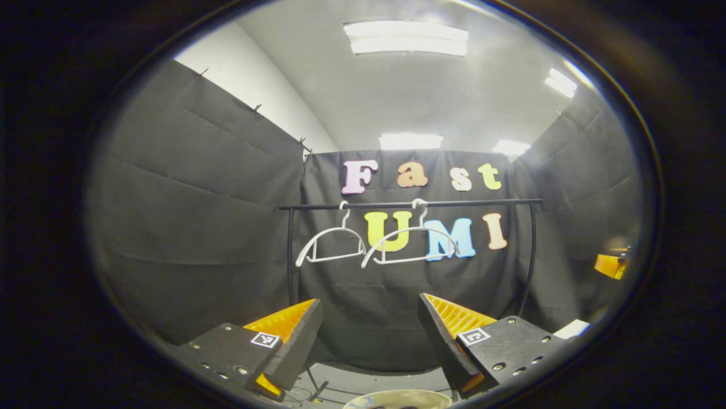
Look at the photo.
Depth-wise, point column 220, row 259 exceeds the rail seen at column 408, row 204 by 15.7 cm.
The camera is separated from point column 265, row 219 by 105.9 cm.
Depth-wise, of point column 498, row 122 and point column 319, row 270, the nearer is point column 319, row 270.
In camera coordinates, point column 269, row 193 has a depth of 111.7 cm.
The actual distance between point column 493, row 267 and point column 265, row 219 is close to 157.2 cm.
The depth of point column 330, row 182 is 141.5 cm.
